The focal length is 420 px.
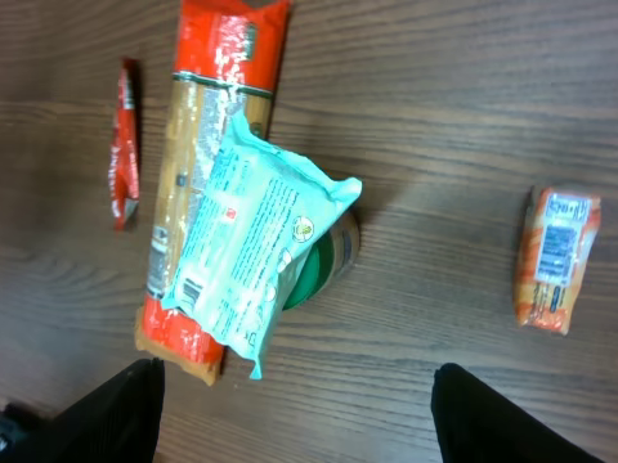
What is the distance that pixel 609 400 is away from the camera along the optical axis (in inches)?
10.16

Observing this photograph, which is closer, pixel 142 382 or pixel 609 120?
pixel 142 382

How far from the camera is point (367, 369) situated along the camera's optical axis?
1.041 feet

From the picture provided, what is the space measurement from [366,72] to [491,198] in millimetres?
118

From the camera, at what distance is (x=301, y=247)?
0.202 m

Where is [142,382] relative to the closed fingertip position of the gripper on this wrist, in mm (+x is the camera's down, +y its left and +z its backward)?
(-4, 32, 11)

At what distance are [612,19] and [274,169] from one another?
8.07 inches

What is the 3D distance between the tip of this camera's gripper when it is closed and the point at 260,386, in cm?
28.4

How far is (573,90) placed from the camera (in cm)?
24.2

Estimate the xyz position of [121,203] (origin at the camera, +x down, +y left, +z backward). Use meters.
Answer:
(-0.025, 0.168, -0.370)

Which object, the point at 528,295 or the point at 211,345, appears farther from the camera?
the point at 211,345

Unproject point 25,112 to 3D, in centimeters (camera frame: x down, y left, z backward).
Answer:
(-12.4, 29.6, -42.5)

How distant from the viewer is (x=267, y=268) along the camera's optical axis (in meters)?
0.213

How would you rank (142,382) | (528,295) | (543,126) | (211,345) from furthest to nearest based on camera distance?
(211,345)
(543,126)
(528,295)
(142,382)

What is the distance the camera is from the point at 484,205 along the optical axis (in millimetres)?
270

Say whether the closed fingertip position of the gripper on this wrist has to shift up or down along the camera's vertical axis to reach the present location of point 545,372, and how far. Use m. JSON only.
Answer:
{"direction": "down", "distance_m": 0.056}

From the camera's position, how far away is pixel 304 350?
1.104 feet

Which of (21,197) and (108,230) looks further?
(21,197)

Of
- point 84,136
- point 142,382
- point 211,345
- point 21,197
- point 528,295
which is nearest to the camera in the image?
point 142,382

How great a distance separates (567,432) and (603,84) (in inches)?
8.49

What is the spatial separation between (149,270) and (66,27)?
0.815 ft

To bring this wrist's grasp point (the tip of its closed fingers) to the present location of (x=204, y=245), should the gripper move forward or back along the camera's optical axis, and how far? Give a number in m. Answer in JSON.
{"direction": "forward", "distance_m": 0.134}

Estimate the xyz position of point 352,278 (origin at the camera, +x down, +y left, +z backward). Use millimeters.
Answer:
(35, -32, -311)

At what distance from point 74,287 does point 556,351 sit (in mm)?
438

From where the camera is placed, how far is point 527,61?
9.80 inches

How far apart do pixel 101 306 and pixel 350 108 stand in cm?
31.8

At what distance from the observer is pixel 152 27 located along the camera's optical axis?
34.9 cm
